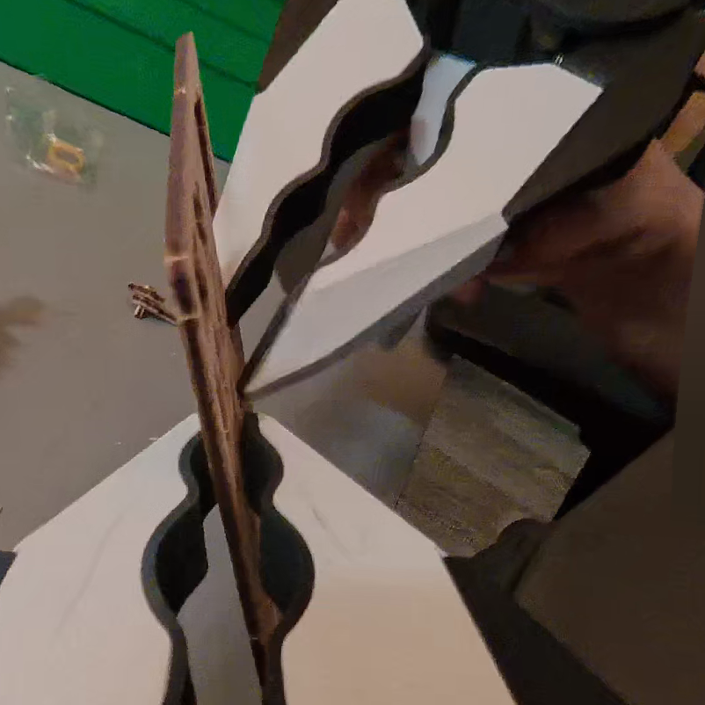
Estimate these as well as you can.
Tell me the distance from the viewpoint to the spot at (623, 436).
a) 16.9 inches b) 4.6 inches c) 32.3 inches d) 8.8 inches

a) 16.9 inches

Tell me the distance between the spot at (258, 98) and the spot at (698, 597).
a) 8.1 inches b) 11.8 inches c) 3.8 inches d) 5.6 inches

a) 8.1 inches

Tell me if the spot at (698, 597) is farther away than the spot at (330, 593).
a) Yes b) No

a) Yes

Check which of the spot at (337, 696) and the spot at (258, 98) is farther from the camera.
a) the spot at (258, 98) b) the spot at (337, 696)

a) the spot at (258, 98)

